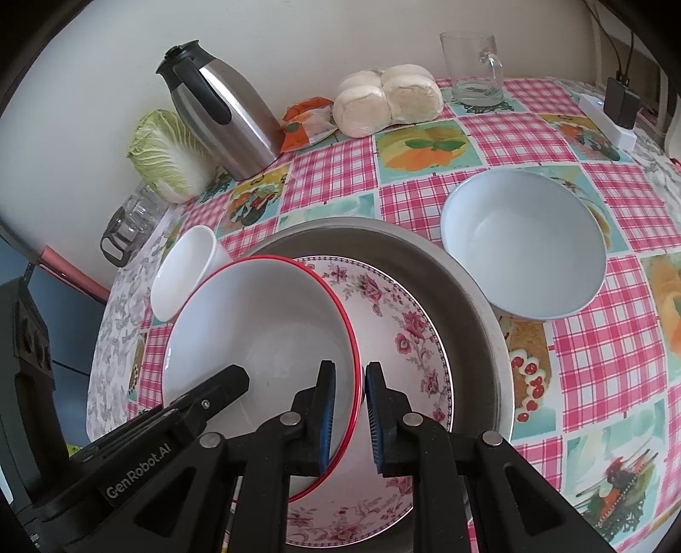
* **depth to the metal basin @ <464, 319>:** 4.5in
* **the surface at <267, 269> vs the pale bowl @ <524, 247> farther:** The pale bowl @ <524, 247>
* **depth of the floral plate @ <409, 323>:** 5.3in
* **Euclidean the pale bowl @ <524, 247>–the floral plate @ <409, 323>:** 4.1in
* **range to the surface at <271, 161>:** 14.8in
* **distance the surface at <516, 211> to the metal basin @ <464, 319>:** 4.2in
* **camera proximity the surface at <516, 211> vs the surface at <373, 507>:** The surface at <373, 507>
